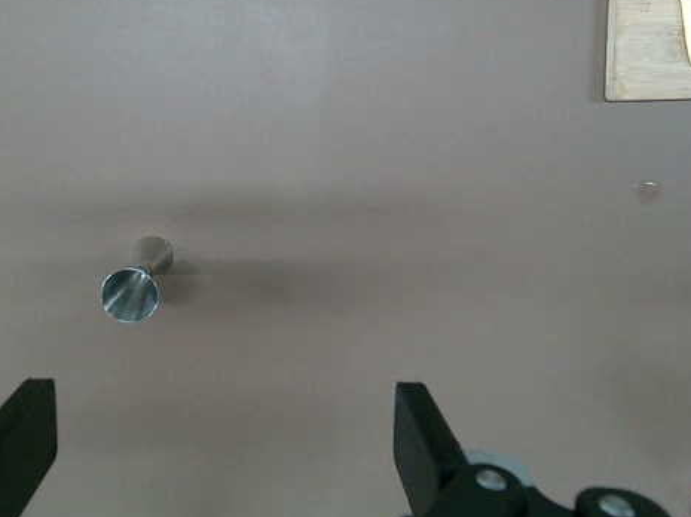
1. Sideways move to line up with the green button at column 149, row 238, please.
I'd need a view that shows the green button, and this one doesn't.
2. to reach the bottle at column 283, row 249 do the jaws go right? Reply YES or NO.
I don't see any bottle in this image.
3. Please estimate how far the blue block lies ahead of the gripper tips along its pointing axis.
I can't tell, because I don't see any blue block.
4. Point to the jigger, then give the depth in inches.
column 134, row 284, 19.2 inches
